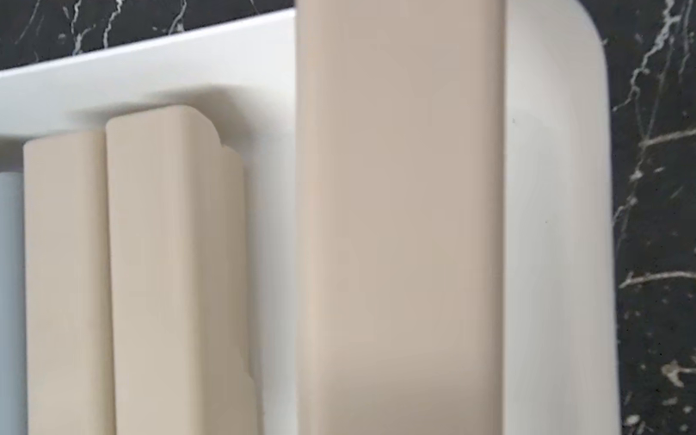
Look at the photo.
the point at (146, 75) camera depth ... 0.177 m.
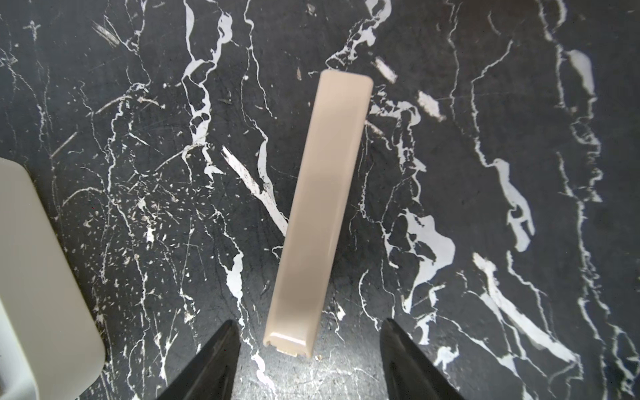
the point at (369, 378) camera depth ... 0.137 m.
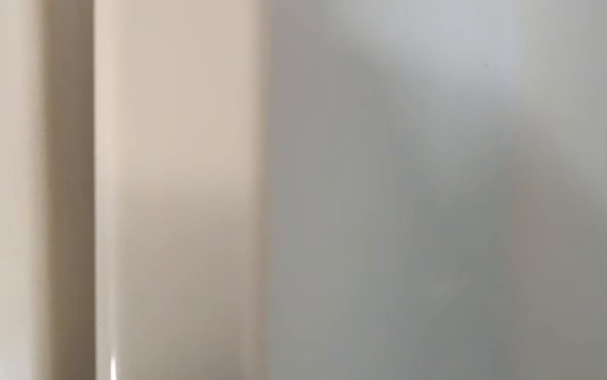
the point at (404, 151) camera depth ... 0.118 m.
